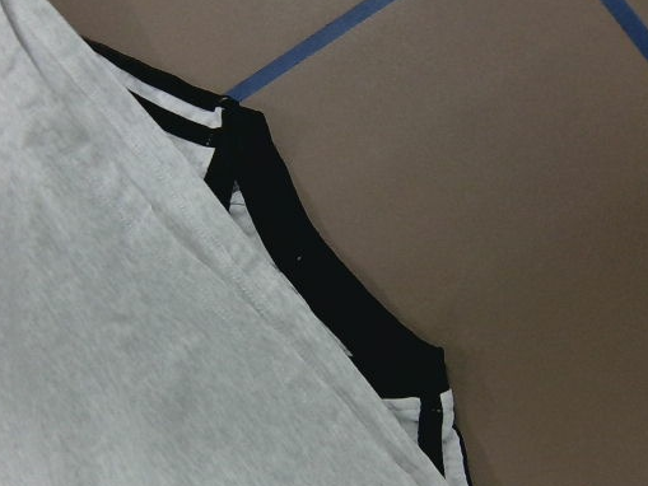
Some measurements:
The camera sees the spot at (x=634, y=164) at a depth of 0.29 m.
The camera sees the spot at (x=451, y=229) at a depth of 0.31 m.
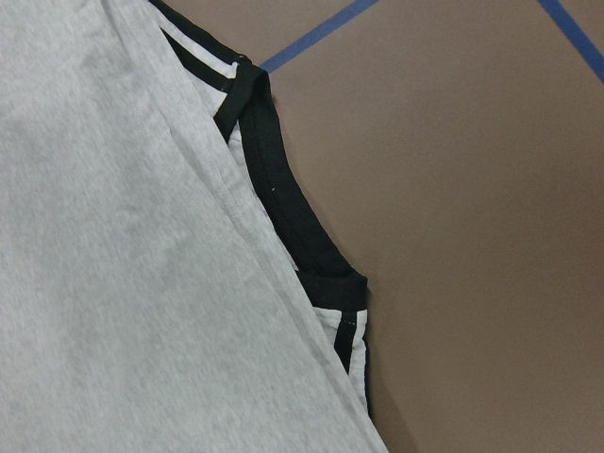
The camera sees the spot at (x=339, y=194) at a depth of 0.29 m.
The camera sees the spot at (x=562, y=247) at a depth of 0.26 m.
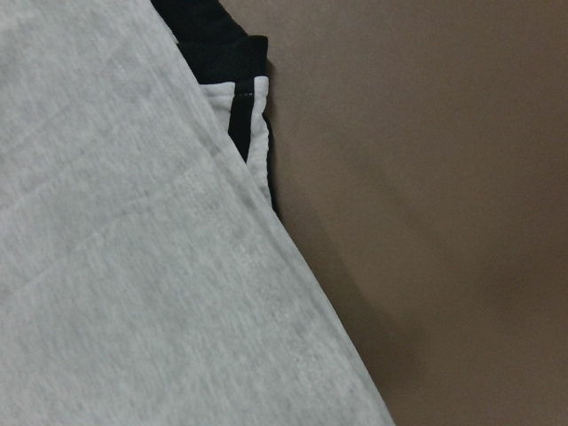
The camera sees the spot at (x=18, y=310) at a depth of 0.20 m.
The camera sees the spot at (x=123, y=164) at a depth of 0.20 m.
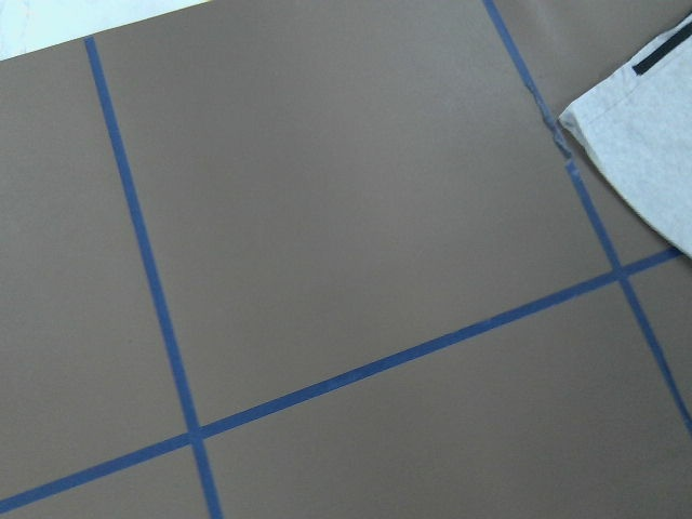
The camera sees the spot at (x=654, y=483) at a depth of 0.42 m.
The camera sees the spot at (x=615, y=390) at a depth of 0.44 m.
